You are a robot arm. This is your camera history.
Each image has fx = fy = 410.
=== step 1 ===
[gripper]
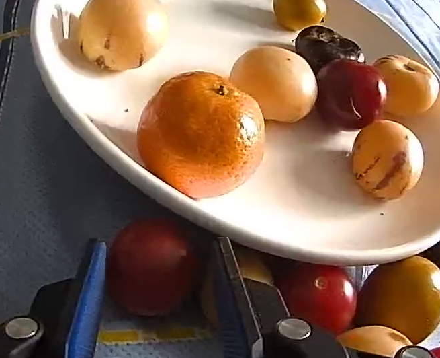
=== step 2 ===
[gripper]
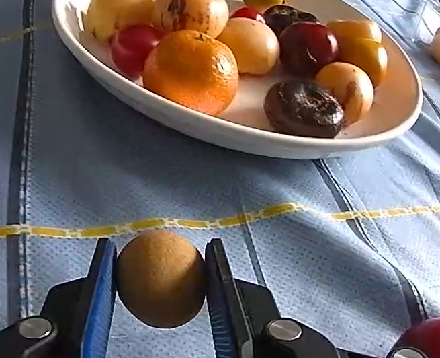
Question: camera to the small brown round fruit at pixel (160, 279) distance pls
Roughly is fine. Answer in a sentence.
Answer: The estimated depth of the small brown round fruit at pixel (160, 279) from the camera is 4 inches.

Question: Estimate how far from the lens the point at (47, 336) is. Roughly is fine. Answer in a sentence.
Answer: Along the camera's viewing axis, the point at (47, 336) is 3 inches out.

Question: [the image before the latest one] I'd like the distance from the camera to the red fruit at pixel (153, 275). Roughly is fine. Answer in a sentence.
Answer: The range from the camera to the red fruit at pixel (153, 275) is 5 inches.

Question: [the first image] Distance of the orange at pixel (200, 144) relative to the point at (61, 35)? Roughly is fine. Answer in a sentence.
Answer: The distance from the point at (61, 35) to the orange at pixel (200, 144) is 4 inches.

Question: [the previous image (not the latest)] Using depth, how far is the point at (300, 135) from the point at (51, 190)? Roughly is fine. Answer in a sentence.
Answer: The Euclidean distance from the point at (300, 135) to the point at (51, 190) measures 5 inches.

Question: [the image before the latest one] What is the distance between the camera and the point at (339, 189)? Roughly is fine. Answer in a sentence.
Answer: Seen from the camera, the point at (339, 189) lies at a depth of 8 inches.

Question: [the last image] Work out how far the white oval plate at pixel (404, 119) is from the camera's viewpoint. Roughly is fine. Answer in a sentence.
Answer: The white oval plate at pixel (404, 119) appears at a camera distance of 9 inches.

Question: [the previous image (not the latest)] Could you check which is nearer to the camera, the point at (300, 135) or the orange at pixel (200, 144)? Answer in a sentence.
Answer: Of the point at (300, 135) and the orange at pixel (200, 144), the one in front from the camera's view is the orange at pixel (200, 144).

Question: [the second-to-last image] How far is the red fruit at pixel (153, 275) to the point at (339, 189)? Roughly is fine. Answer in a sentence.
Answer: The actual distance between the red fruit at pixel (153, 275) and the point at (339, 189) is close to 4 inches.

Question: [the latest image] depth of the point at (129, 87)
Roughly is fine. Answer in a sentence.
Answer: The photo places the point at (129, 87) at a depth of 7 inches.

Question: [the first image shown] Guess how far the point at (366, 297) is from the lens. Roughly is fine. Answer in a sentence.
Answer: The z-distance from the camera to the point at (366, 297) is 6 inches.

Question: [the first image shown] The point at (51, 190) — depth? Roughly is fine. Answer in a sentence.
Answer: The point at (51, 190) lies at roughly 6 inches from the camera.

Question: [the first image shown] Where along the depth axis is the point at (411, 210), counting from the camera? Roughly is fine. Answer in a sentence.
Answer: In camera coordinates, the point at (411, 210) has a depth of 8 inches.

